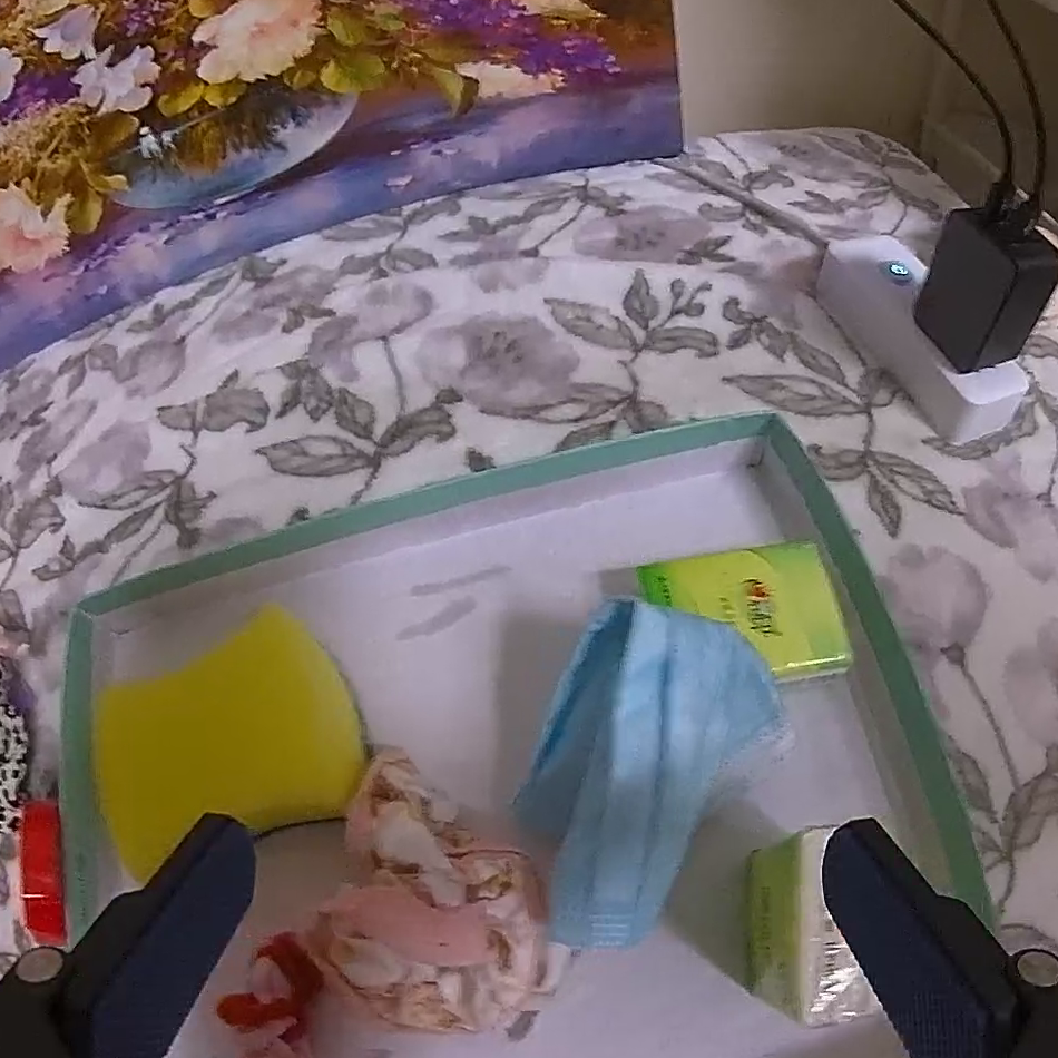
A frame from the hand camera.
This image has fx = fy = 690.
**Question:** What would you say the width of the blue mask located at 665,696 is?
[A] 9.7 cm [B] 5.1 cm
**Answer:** [B]

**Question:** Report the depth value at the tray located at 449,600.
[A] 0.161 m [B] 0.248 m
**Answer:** [B]

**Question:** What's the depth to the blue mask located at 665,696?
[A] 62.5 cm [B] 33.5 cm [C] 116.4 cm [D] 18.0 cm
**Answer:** [D]

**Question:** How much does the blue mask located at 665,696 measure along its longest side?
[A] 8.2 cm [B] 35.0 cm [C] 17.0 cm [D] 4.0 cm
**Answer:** [A]

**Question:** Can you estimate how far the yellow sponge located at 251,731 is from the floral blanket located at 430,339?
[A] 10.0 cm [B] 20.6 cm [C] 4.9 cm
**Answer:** [B]

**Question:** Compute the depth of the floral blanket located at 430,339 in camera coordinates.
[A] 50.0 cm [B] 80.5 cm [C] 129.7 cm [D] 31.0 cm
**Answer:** [D]

